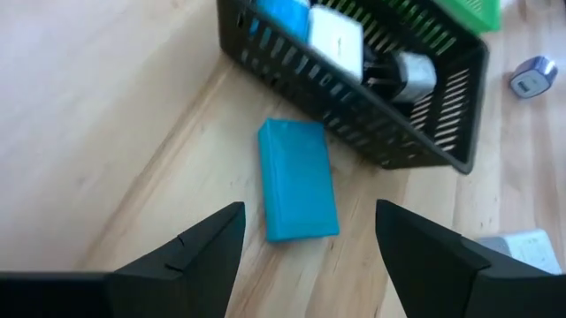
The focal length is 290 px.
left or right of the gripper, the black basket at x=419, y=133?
Easy: right.
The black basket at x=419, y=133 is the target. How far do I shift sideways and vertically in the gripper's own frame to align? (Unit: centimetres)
The gripper should go 5.3cm to the right and 2.2cm up.
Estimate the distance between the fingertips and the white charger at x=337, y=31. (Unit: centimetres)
My estimate: 11.5cm.
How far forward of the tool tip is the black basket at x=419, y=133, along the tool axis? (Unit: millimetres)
Approx. 36mm.
